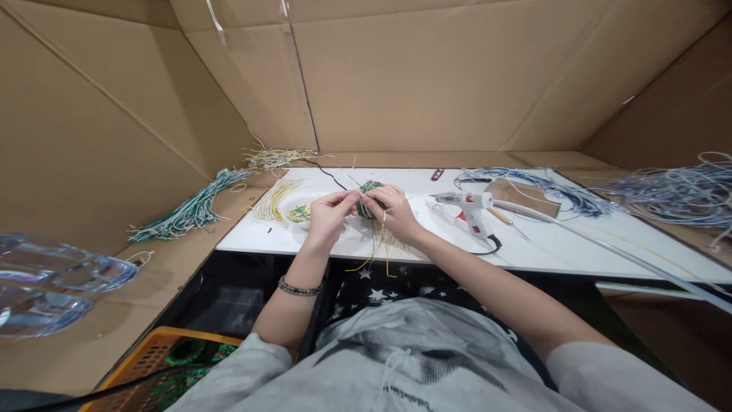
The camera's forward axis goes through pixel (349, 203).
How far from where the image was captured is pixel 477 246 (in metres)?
0.320

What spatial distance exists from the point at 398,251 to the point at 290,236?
0.212 meters

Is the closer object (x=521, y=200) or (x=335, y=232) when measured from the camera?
(x=335, y=232)

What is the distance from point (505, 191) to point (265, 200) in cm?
59.1

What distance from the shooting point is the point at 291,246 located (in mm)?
347

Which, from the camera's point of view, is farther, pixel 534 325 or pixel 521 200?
pixel 521 200

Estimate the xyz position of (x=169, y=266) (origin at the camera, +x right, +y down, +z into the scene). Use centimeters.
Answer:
(-31.2, 14.5, 31.2)

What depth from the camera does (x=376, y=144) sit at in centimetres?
74.2

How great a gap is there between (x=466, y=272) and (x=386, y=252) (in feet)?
0.392

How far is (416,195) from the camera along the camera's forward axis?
458 mm

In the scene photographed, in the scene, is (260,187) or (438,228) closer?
(438,228)

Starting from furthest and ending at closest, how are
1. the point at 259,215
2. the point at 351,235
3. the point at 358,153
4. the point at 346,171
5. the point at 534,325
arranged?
the point at 358,153 → the point at 346,171 → the point at 259,215 → the point at 351,235 → the point at 534,325

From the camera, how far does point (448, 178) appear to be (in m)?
0.522

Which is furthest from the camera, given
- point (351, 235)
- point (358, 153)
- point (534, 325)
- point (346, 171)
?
point (358, 153)

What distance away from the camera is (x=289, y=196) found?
46.8 cm

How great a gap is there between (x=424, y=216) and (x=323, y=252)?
0.247m

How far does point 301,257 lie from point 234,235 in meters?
0.202

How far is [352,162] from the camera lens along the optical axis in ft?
2.155

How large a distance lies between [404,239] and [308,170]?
455 mm

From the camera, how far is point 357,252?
32.4 centimetres

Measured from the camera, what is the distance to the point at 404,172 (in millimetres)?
576

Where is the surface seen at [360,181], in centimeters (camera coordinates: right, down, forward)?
(3.4, -9.0, 53.3)

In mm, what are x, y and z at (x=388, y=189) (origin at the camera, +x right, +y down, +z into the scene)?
(68, -35, 315)
